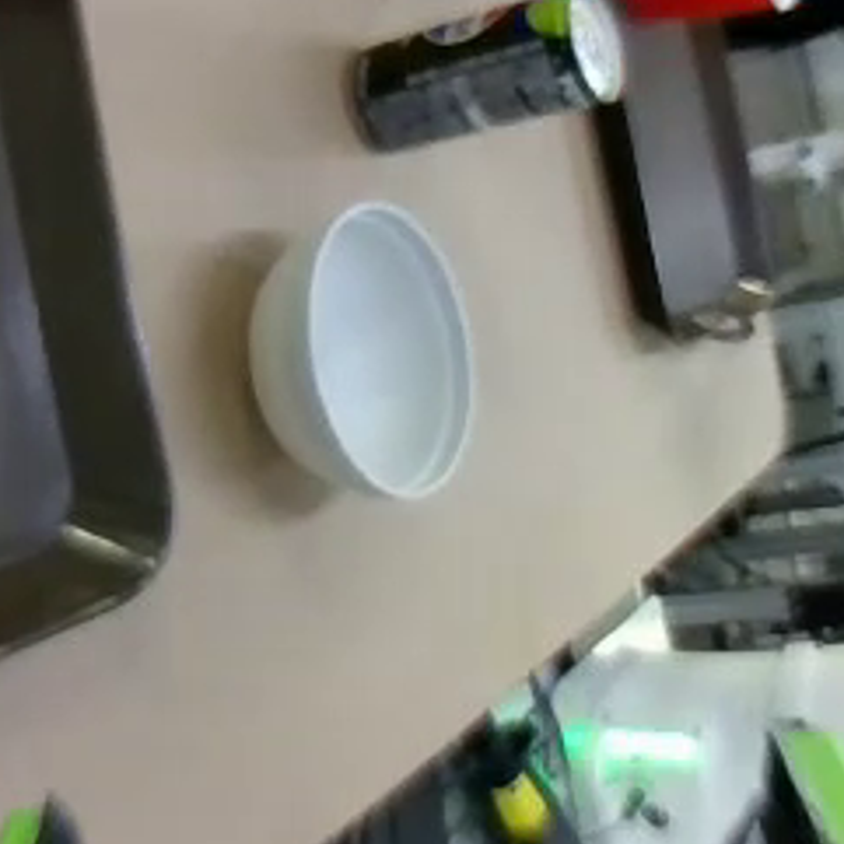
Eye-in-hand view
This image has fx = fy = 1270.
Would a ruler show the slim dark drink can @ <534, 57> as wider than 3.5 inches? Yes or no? no
